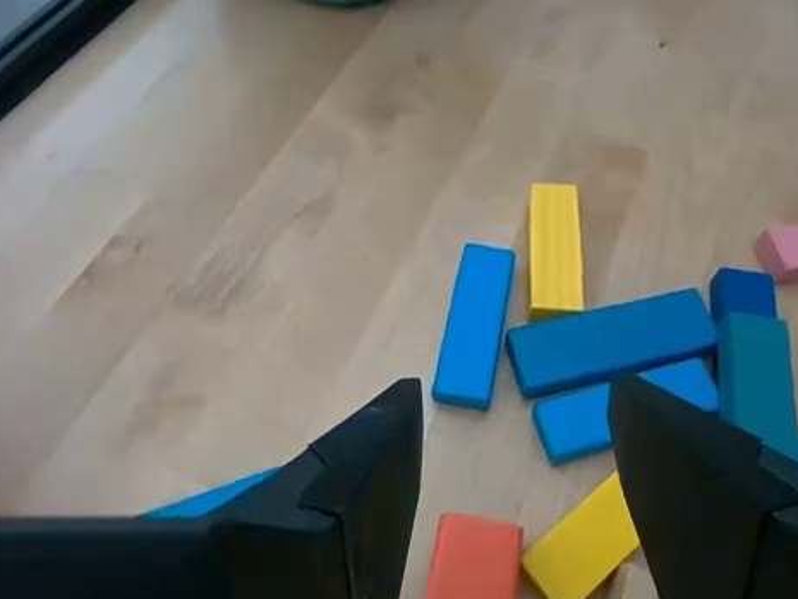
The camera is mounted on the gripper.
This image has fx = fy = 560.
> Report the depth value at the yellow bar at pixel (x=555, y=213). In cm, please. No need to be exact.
27cm
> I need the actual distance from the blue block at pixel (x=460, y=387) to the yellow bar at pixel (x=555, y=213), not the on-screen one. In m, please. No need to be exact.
0.10m
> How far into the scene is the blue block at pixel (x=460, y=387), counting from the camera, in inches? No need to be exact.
9in
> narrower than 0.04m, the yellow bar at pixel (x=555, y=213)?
yes
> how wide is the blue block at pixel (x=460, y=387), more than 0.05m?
no
